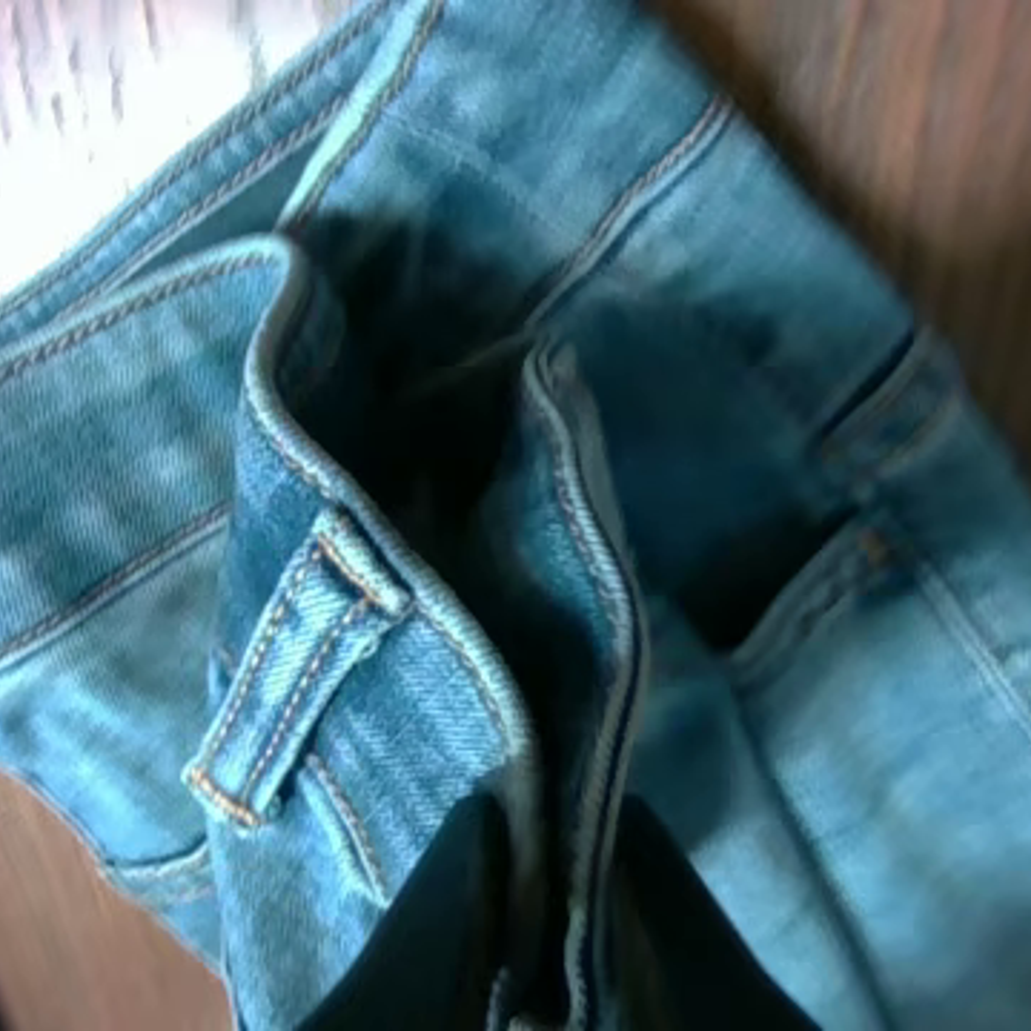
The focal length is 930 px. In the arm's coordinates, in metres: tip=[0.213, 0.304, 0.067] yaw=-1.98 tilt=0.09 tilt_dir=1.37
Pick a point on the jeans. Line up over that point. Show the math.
Jeans: at (453, 476)
Spot straight below the gripper: (587, 527)
Gap right in the picture ≈ -0.021 m
Gap up in the picture ≈ 0.013 m
Picture right, in the arm's axes = (cos(yaw), sin(yaw)) = (cos(-1.98), sin(-1.98)) = (-0.398, -0.917)
Picture up, in the arm's axes = (-sin(yaw), cos(yaw)) = (0.917, -0.398)
Move = gap right · picture right + gap up · picture up = -0.021 · (-0.398, -0.917) + 0.013 · (0.917, -0.398) = (0.020, 0.014) m
Goal = tip + move = (0.213, 0.304) + (0.020, 0.014) = (0.233, 0.318) m
Distance to move = √(0.020² + 0.014²) = 0.024 m
Lined up already (within 0.02 m)? 0.024 ≥ 0.02, so no
